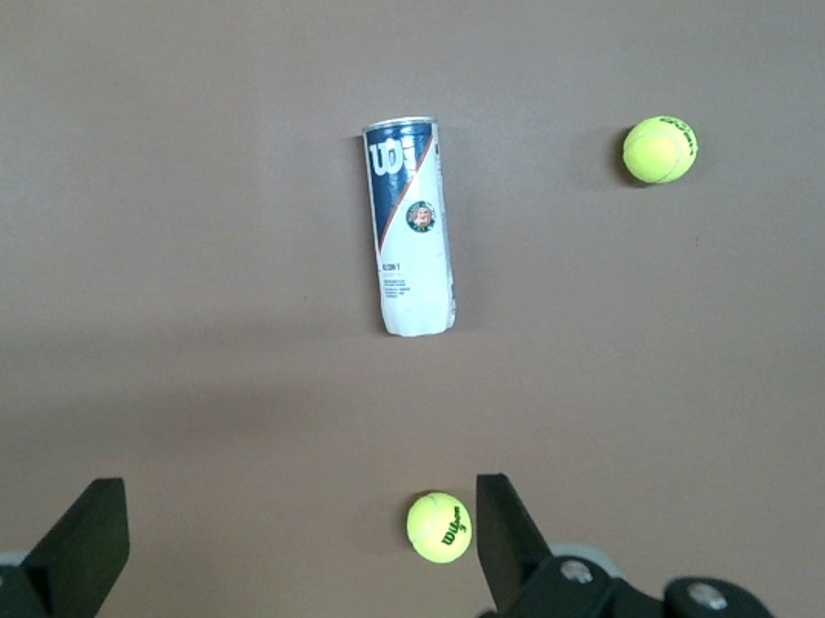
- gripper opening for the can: 3 in.
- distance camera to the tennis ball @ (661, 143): 23 in.
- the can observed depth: 22 in.
